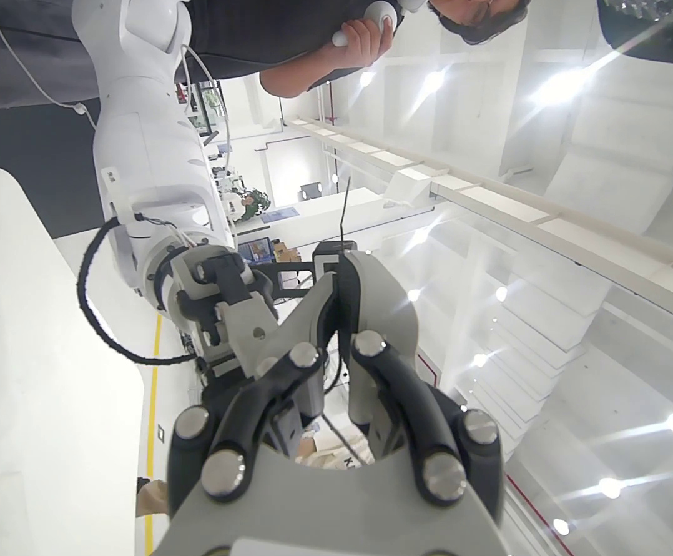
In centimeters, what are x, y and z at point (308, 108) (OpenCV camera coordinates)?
(-50.0, -343.7, 592.2)

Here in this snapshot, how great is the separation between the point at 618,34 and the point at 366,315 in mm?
440

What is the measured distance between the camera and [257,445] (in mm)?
66

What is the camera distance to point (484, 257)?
9.686ft

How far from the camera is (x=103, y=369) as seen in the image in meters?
0.611

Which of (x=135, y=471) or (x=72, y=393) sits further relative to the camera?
(x=135, y=471)

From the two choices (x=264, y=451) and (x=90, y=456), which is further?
(x=90, y=456)

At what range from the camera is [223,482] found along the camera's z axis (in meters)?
0.055

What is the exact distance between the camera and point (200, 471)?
6.5 cm

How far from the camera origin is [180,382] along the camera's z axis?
3.235 metres

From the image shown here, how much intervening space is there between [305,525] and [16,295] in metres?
0.601

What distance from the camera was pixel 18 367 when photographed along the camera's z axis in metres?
0.380

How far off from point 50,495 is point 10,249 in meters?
0.368

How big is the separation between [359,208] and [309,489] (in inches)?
166.82

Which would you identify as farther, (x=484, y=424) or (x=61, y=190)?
(x=61, y=190)

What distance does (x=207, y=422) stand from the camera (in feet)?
0.242

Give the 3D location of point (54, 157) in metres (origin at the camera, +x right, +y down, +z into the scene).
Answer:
(-1.269, -0.542, 1.225)

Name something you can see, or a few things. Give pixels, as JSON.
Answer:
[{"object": "zip tie", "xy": [343, 223]}]
